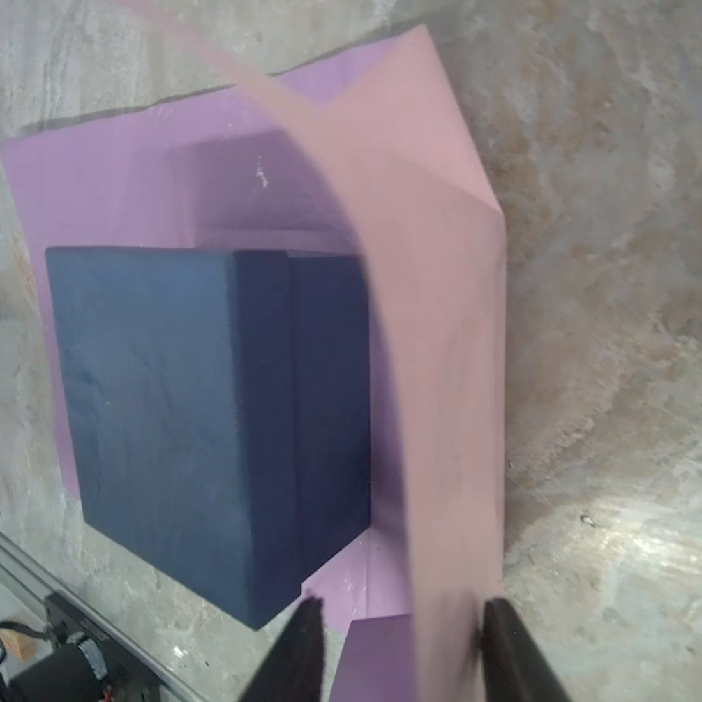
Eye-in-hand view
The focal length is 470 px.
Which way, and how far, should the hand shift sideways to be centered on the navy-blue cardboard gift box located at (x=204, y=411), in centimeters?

7.6 centimeters to the left

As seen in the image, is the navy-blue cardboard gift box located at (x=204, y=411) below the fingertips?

no

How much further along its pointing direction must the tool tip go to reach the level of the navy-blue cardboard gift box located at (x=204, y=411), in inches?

approximately 3.3 inches

